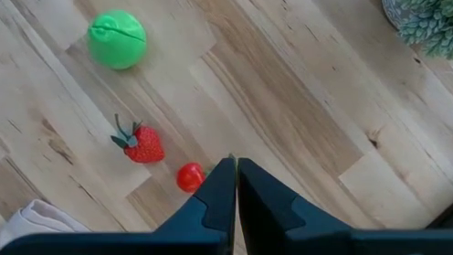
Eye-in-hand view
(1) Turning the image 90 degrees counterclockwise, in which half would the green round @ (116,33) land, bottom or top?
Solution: Bottom
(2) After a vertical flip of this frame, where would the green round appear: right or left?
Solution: Left
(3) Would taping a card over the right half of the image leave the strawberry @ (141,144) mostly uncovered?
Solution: Yes
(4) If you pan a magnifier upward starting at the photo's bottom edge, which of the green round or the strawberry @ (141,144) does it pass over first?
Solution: The strawberry
